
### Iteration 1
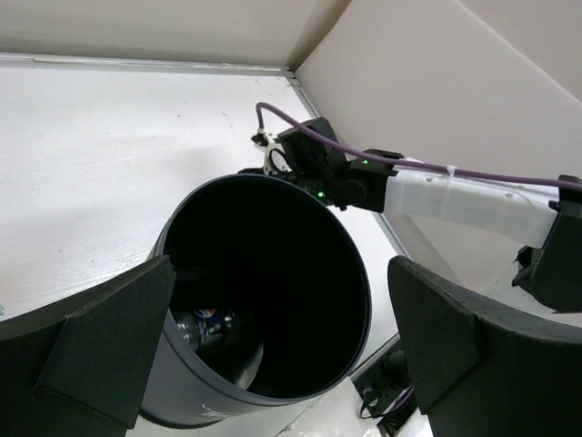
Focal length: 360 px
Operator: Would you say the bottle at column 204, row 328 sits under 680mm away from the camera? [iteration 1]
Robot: Yes
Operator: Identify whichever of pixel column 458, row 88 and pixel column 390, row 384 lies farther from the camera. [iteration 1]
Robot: pixel column 458, row 88

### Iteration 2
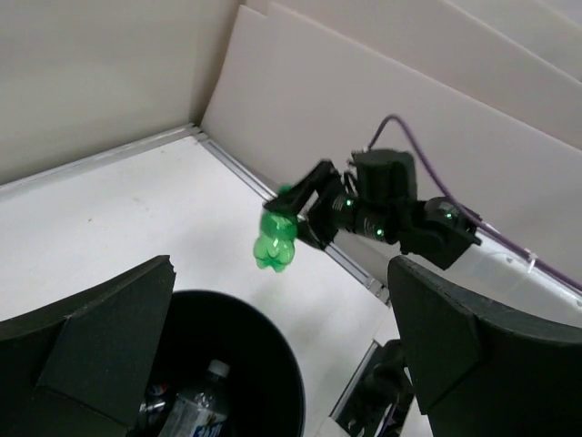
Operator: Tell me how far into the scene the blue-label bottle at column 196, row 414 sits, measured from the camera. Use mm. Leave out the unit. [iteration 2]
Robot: 452
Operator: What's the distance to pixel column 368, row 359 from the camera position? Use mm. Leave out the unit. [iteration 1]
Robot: 661

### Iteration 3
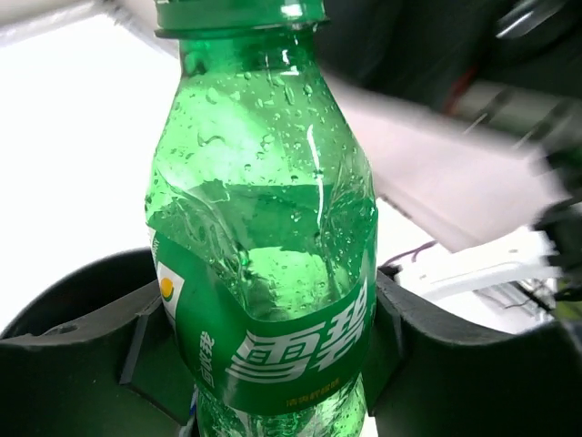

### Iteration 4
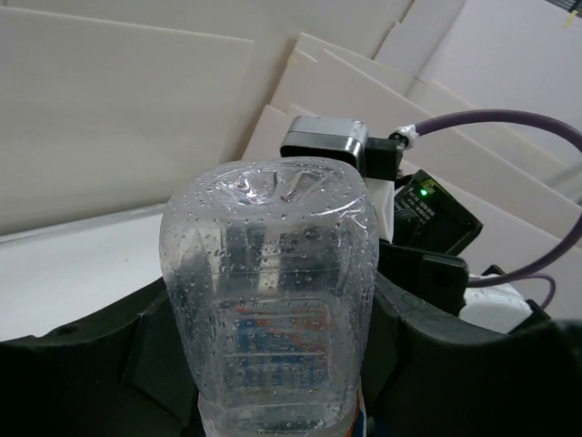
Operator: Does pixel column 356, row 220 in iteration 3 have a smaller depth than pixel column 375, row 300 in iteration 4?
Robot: Yes
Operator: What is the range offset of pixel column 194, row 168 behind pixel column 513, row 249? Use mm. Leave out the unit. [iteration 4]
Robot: 219

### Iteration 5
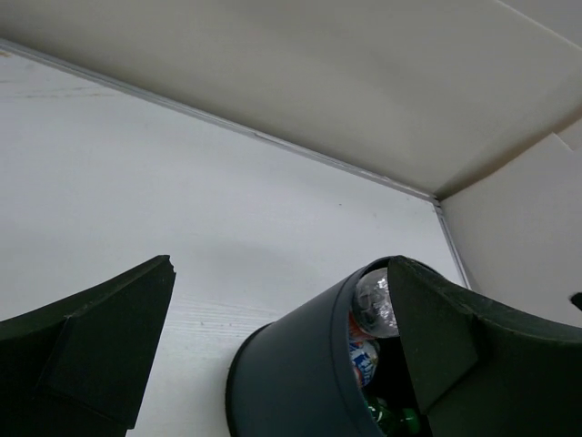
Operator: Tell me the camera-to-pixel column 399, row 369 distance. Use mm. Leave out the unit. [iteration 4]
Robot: 71
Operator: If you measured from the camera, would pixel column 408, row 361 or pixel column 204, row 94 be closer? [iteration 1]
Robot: pixel column 408, row 361
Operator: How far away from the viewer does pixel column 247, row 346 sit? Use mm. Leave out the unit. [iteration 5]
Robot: 510
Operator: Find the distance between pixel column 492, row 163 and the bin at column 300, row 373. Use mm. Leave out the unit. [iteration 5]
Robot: 929
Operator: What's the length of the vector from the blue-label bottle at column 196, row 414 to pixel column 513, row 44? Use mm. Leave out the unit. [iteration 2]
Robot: 786
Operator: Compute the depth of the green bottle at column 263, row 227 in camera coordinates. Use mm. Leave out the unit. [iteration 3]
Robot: 68
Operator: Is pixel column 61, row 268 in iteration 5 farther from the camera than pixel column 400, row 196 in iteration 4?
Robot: Yes
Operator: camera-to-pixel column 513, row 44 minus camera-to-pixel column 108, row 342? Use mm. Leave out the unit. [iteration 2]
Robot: 530
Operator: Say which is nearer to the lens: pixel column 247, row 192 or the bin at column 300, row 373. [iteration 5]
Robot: bin at column 300, row 373
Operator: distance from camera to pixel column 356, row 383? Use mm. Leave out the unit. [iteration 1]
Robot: 621
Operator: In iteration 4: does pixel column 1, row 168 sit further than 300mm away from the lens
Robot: Yes
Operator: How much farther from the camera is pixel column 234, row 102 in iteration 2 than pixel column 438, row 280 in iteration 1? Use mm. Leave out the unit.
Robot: 867
